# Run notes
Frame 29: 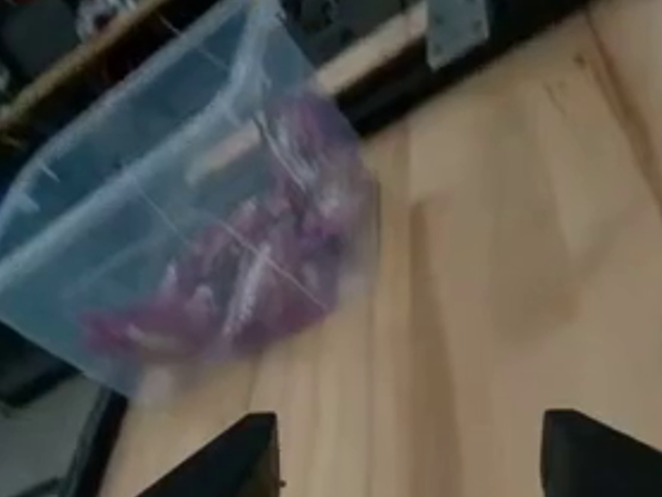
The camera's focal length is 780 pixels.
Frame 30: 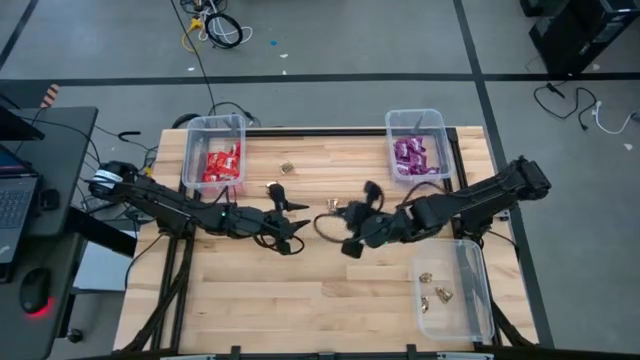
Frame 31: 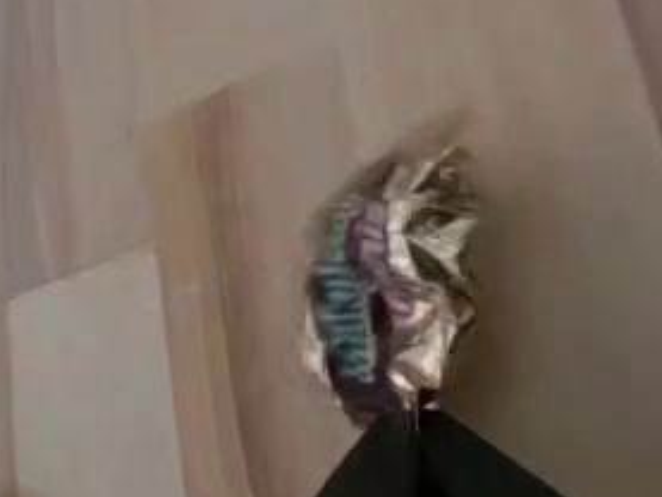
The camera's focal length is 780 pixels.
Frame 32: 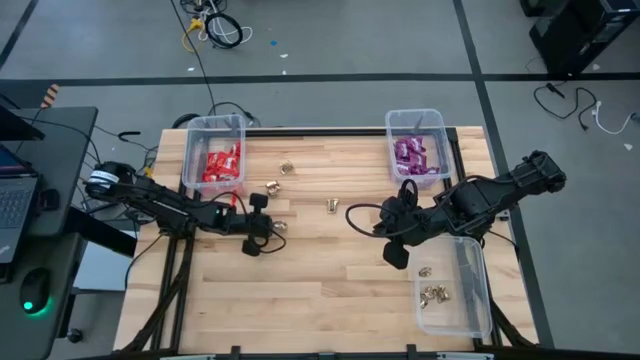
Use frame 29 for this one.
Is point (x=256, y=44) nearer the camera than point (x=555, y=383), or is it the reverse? Point (x=555, y=383), by the look of it.
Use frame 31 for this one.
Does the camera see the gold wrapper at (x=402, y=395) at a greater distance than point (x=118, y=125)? nope
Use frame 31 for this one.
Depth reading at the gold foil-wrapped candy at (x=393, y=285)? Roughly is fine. 111 millimeters, roughly.
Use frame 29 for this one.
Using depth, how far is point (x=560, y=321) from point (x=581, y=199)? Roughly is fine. Somewhere around 79 millimeters.
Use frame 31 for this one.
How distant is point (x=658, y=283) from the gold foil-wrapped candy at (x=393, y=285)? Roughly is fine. About 38 millimeters, straight-line.
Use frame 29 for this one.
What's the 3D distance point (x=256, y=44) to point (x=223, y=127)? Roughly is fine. approx 63 millimeters
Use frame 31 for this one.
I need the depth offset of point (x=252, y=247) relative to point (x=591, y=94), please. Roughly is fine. Roughly 22 millimeters.
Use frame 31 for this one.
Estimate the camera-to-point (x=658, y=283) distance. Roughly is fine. Roughly 111 millimeters.
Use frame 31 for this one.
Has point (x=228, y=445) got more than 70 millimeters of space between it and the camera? yep
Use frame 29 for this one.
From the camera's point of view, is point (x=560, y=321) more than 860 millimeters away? nope
